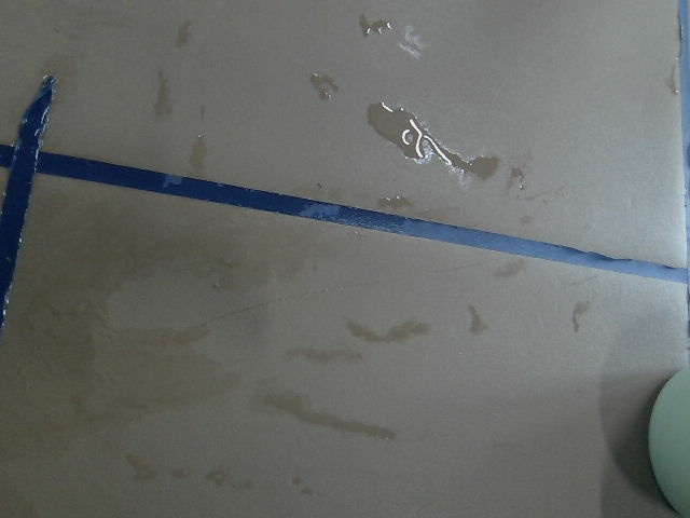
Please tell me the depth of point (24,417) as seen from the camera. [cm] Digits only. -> 21
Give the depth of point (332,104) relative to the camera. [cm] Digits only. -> 27
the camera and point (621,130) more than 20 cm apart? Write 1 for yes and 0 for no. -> 1
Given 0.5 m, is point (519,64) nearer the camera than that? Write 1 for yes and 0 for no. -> 1
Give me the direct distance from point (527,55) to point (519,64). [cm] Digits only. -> 1
